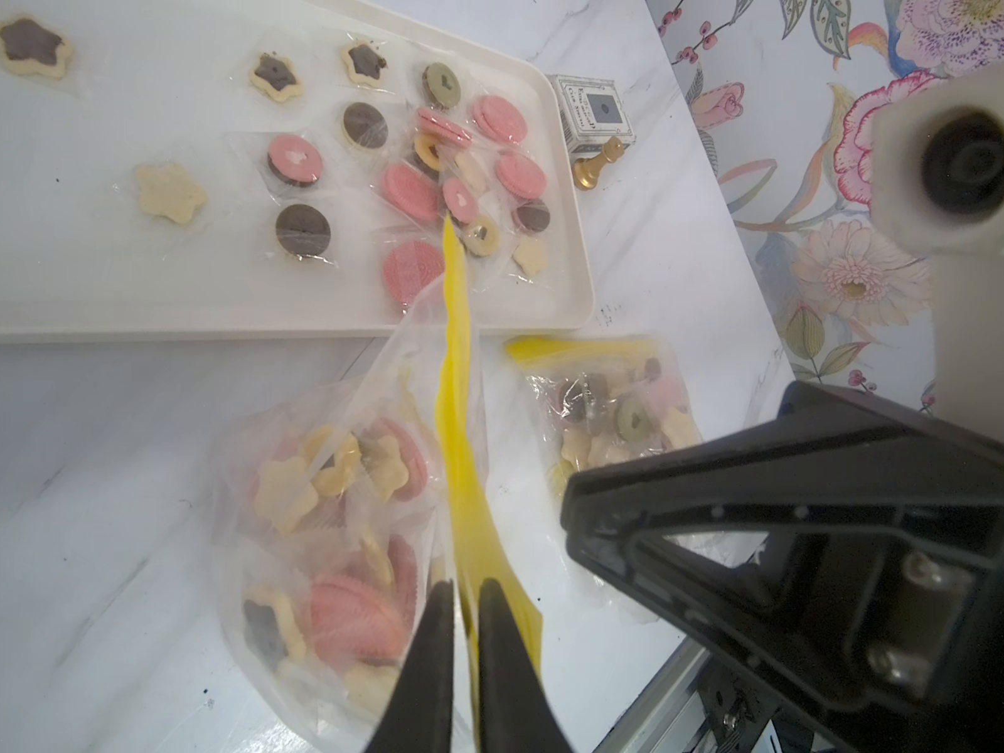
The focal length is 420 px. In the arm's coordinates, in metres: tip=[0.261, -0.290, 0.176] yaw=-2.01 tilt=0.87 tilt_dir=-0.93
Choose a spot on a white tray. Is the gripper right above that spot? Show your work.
White tray: at (4, 257)
Spot straight below the gripper: (326, 541)
Offset right in the picture ≈ -0.150 m
Offset up in the picture ≈ 0.120 m
Picture right, in the arm's axes = (cos(yaw), sin(yaw)) = (cos(-2.01), sin(-2.01)) = (-0.425, -0.905)
Picture up, in the arm's axes = (-sin(yaw), cos(yaw)) = (0.905, -0.425)
Move = offset right * picture right + offset up * picture up = -0.150 * (-0.425, -0.905) + 0.120 * (0.905, -0.425) = (0.172, 0.085) m
New position = tip + move = (0.261, -0.290) + (0.172, 0.085) = (0.433, -0.205) m
Length of the move = sqrt(0.172^2 + 0.085^2) = 0.192 m
Lined up (within 0.02 m)? 0.192 >= 0.02, so no
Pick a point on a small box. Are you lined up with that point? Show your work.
Small box: at (590, 103)
Spot straight below the gripper: (326, 541)
Offset right in the picture ≈ 0.211 m
Offset up in the picture ≈ 0.360 m
Picture right, in the arm's axes = (cos(yaw), sin(yaw)) = (cos(-2.01), sin(-2.01)) = (-0.425, -0.905)
Picture up, in the arm's axes = (-sin(yaw), cos(yaw)) = (0.905, -0.425)
Move = offset right * picture right + offset up * picture up = 0.211 * (-0.425, -0.905) + 0.360 * (0.905, -0.425) = (0.236, -0.344) m
New position = tip + move = (0.261, -0.290) + (0.236, -0.344) = (0.497, -0.634) m
Length of the move = sqrt(0.236^2 + (-0.344)^2) = 0.417 m
Lined up (within 0.02 m)? 0.417 >= 0.02, so no
